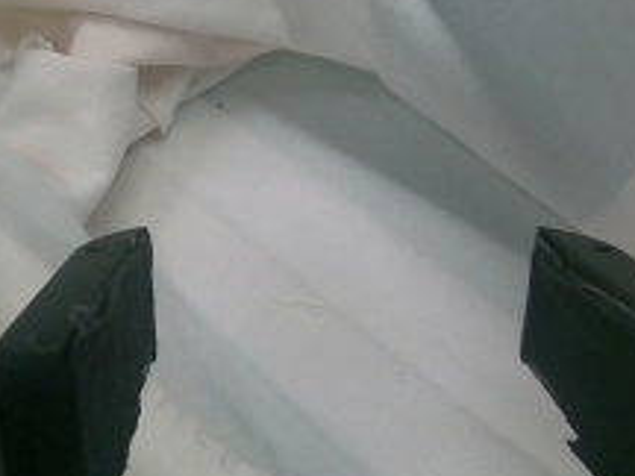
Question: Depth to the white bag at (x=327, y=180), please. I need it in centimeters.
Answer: The camera is separated from the white bag at (x=327, y=180) by 23.8 cm.

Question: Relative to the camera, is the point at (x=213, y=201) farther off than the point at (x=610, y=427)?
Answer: yep

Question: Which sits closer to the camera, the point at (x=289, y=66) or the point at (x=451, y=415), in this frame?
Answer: Of the point at (x=289, y=66) and the point at (x=451, y=415), the one in front from the camera's view is the point at (x=451, y=415).

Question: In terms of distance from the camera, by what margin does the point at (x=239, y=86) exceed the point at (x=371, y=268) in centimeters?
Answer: Measured from the camera, the point at (x=239, y=86) sits behind the point at (x=371, y=268) by 4.8 cm.

